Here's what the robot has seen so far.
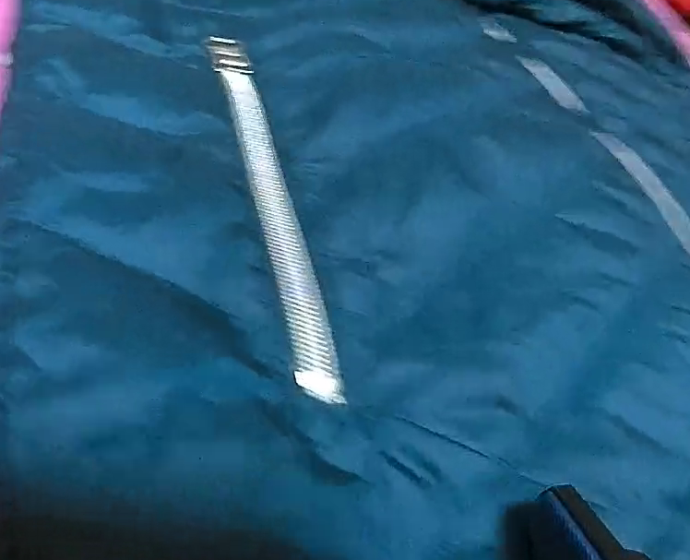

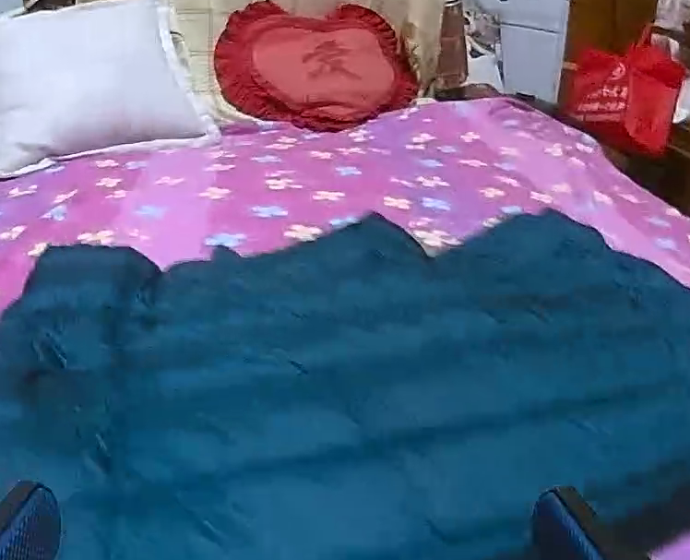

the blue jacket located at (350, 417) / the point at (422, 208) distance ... 0.512m.
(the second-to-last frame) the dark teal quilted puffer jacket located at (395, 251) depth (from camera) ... 0.161m.
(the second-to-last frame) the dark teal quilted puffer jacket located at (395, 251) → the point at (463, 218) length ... 0.029m.
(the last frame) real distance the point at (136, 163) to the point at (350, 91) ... 0.545m.
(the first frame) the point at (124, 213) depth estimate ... 0.137m.
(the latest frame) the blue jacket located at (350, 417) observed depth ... 0.264m.
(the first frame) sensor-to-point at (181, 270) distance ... 0.133m.
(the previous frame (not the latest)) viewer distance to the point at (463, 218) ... 0.175m.
